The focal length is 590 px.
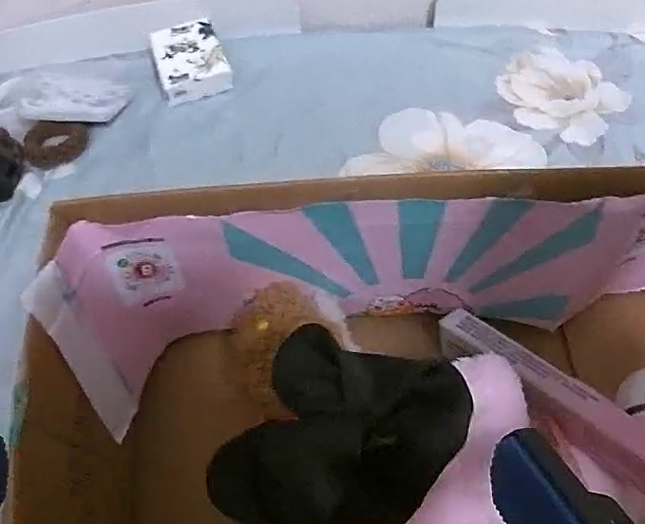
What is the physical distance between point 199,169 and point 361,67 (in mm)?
145

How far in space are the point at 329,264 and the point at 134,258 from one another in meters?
0.082

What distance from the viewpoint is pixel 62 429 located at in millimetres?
190

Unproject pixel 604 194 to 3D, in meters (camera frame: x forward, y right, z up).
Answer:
(0.233, 0.120, 0.029)

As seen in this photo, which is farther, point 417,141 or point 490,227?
point 417,141

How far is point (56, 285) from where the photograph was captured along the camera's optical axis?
0.199 meters

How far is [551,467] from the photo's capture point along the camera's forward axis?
91mm

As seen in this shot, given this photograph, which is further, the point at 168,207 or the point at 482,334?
the point at 482,334

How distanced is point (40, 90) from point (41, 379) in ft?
0.944

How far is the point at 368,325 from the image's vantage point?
0.295m

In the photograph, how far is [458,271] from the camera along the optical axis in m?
0.265

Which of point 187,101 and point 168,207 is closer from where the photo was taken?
point 168,207

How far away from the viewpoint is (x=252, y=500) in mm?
174

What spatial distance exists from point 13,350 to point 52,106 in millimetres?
181

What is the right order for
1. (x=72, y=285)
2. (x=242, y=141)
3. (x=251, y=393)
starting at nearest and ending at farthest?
(x=72, y=285)
(x=251, y=393)
(x=242, y=141)

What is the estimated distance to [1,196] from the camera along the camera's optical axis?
0.342 m

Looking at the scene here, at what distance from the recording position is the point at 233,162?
0.365 meters

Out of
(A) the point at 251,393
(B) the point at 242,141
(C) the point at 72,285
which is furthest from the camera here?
(B) the point at 242,141

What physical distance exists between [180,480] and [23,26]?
345 mm

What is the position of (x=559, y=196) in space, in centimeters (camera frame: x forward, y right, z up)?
(23.2, 9.8, 2.7)

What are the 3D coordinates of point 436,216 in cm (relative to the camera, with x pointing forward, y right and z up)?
(23.5, 4.5, 1.8)

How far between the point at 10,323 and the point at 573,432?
11.62 inches

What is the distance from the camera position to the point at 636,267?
0.283 metres
